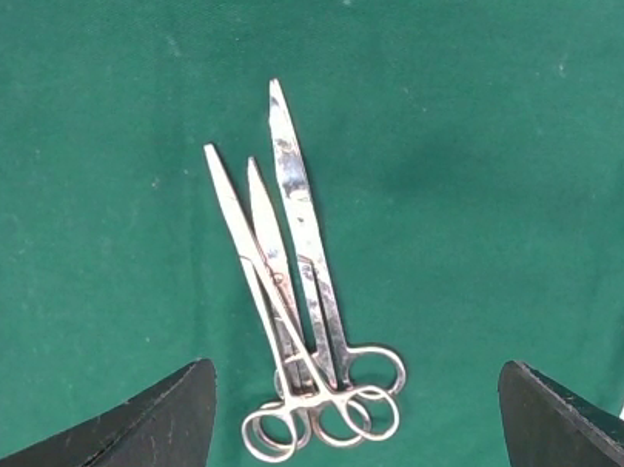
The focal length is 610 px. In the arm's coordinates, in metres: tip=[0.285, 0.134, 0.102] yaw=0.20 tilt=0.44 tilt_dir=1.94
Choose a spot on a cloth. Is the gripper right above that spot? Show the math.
Cloth: at (512, 93)
Spot straight below the gripper: (377, 248)
Offset right in the picture ≈ 0.044 m
Offset up in the picture ≈ 0.057 m
Picture right, in the arm's axes = (cos(yaw), sin(yaw)) = (cos(0.20), sin(0.20)) = (0.980, 0.199)
Picture up, in the arm's axes = (-sin(yaw), cos(yaw)) = (-0.199, 0.980)
Move = offset right * picture right + offset up * picture up = 0.044 * (0.980, 0.199) + 0.057 * (-0.199, 0.980) = (0.032, 0.065) m
New position = tip + move = (0.285, 0.134) + (0.032, 0.065) = (0.317, 0.199) m
Distance to move = sqrt(0.032^2 + 0.065^2) = 0.072 m
Lined up (within 0.02 m)? 0.072 >= 0.02, so no
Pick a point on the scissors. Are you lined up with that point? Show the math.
Scissors: at (352, 401)
Spot straight below the gripper: (377, 248)
Offset right in the picture ≈ -0.011 m
Offset up in the picture ≈ -0.072 m
Picture right, in the arm's axes = (cos(yaw), sin(yaw)) = (cos(0.20), sin(0.20)) = (0.980, 0.199)
Picture up, in the arm's axes = (-sin(yaw), cos(yaw)) = (-0.199, 0.980)
Move = offset right * picture right + offset up * picture up = -0.011 * (0.980, 0.199) + (-0.072) * (-0.199, 0.980) = (0.004, -0.073) m
New position = tip + move = (0.285, 0.134) + (0.004, -0.073) = (0.289, 0.061) m
Distance to move = sqrt(0.004^2 + (-0.073)^2) = 0.073 m
Lined up (within 0.02 m)? 0.073 >= 0.02, so no
